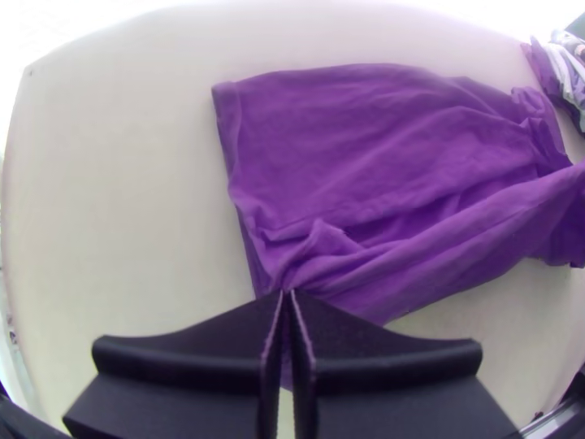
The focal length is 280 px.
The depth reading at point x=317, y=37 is 10.8 inches.
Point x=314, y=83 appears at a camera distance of 9.5 inches.
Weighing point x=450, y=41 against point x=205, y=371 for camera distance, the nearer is point x=205, y=371.
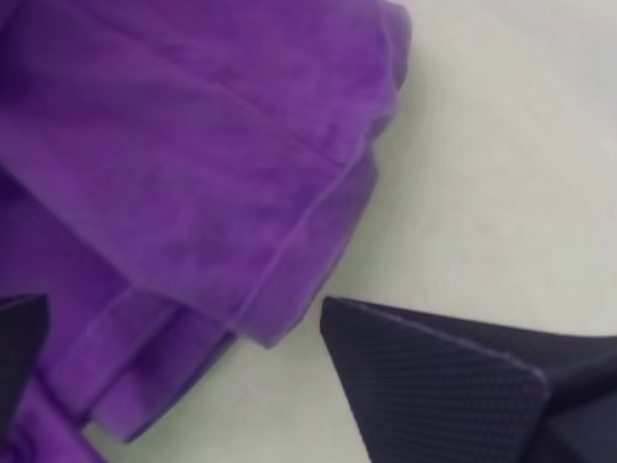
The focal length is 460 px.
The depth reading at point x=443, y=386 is 2.8 inches.
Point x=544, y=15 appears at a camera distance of 9.8 inches.
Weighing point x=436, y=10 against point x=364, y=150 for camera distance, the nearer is point x=364, y=150.
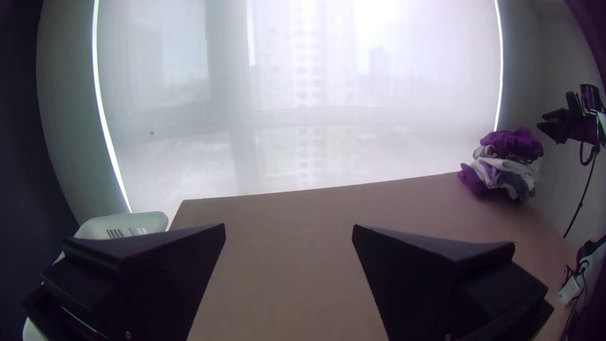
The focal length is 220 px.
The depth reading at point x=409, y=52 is 22.6 inches.
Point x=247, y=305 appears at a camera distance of 12.2 inches.
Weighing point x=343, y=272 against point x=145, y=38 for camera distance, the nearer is point x=343, y=272.
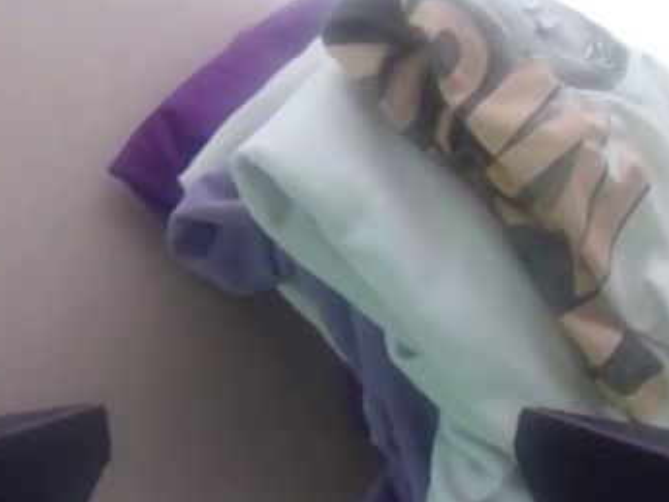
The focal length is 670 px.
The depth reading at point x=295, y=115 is 8.9 inches.
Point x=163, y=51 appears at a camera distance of 14.6 inches.
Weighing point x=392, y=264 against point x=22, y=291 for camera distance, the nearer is point x=392, y=264.
